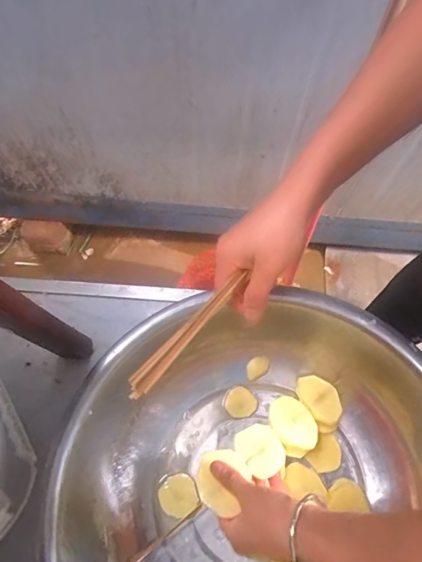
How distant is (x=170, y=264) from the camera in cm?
124.2

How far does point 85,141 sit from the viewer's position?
0.836 meters

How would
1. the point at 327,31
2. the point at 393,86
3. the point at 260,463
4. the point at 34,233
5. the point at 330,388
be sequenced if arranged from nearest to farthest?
the point at 393,86, the point at 260,463, the point at 330,388, the point at 327,31, the point at 34,233

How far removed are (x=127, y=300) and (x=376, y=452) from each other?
0.357m

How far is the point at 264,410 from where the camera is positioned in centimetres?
48.5

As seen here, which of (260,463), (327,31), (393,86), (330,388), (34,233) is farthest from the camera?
(34,233)

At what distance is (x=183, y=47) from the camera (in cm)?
64.1

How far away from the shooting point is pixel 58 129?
815mm

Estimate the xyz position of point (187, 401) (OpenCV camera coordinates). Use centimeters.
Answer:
(-2.8, 14.5, 48.3)

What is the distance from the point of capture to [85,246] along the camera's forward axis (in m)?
1.250

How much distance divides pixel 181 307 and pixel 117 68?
1.563ft

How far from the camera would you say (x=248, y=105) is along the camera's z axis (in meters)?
0.741

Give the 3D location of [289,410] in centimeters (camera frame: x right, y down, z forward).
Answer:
(8.7, 14.4, 44.6)

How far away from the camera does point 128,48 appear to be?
63.6cm

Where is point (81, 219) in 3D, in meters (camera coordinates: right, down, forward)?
(-0.374, -0.178, 1.163)

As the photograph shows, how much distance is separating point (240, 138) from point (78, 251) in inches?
26.07

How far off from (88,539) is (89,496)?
39mm

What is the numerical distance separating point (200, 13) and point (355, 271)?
83.1 cm

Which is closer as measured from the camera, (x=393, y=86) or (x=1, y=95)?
(x=393, y=86)

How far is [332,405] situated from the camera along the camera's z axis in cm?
44.6

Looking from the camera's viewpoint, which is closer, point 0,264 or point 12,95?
point 12,95

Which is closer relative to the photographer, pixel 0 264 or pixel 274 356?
pixel 274 356

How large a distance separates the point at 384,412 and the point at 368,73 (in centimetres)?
35.2
